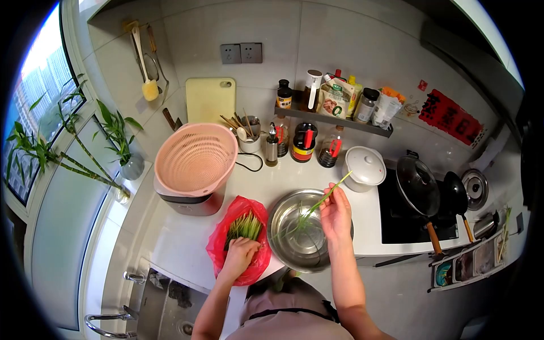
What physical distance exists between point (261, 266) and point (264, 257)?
0.039 meters

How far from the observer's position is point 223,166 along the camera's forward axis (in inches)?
22.54

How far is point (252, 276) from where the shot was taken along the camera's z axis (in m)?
0.479

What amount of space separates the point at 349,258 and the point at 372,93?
556 millimetres

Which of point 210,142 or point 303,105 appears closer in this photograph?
point 210,142

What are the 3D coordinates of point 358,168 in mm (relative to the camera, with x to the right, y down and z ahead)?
(384, 3, 675)

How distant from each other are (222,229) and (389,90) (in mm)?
856

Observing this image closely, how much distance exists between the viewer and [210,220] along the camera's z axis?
0.681 m

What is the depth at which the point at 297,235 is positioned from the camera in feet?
2.153

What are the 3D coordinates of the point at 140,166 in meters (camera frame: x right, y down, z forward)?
(-0.551, -0.003, 0.607)

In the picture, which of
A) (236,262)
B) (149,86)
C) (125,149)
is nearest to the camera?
(236,262)

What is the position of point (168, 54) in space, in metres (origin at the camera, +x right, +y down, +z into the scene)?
(-0.476, -0.540, 0.604)

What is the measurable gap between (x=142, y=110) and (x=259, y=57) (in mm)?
517

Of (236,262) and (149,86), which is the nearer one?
(236,262)

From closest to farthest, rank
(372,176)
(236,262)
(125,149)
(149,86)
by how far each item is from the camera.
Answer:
(236,262) → (149,86) → (125,149) → (372,176)

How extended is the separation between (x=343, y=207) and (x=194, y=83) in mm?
784

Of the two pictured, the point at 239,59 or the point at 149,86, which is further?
the point at 239,59

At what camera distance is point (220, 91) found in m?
0.706

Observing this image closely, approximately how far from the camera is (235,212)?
63.9cm

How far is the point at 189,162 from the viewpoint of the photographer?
557 millimetres

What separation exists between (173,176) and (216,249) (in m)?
0.300

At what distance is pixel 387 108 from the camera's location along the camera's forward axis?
54.9 centimetres

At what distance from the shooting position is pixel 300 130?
74.7cm
